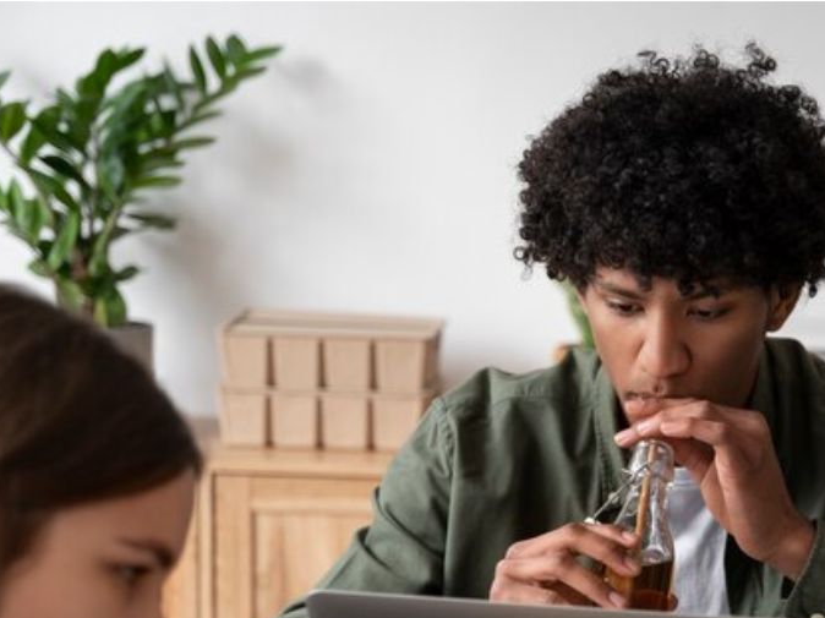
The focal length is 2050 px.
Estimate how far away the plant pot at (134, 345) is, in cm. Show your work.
Endpoints: (105, 330), (153, 370)
Real size: about 10.5 cm
Size in pixels = sqrt((153 - 105)^2 + (370 - 330)^2) = 62 px
Depth = focal length * real size / size in pixels = 2050 * 10.5 / 62 = 347.2 cm
